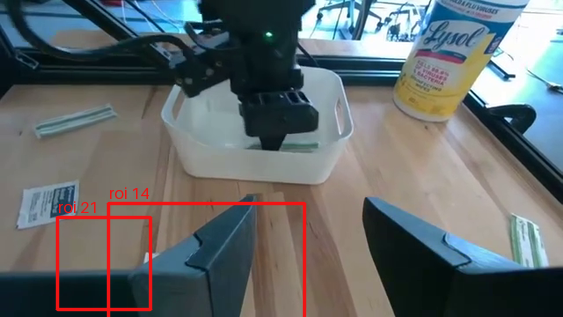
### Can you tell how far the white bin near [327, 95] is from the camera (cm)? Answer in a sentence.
The distance from the camera to the white bin near [327, 95] is 39.9 centimetres.

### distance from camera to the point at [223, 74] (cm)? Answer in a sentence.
Relative to the camera, the point at [223, 74] sits at a depth of 24.6 centimetres.

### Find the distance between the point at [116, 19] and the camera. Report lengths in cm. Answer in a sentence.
The depth of the point at [116, 19] is 37.5 centimetres.

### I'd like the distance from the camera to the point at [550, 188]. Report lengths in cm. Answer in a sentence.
From where the picture was taken, the point at [550, 188] is about 38.6 centimetres away.

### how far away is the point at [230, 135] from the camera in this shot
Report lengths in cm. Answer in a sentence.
The point at [230, 135] has a depth from the camera of 38.5 centimetres.

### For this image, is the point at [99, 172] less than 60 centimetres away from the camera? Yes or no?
yes

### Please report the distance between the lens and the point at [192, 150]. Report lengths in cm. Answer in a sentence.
The z-distance from the camera to the point at [192, 150] is 29.2 centimetres.

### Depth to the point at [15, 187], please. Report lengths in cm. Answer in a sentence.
The distance between the lens and the point at [15, 187] is 29.3 centimetres.

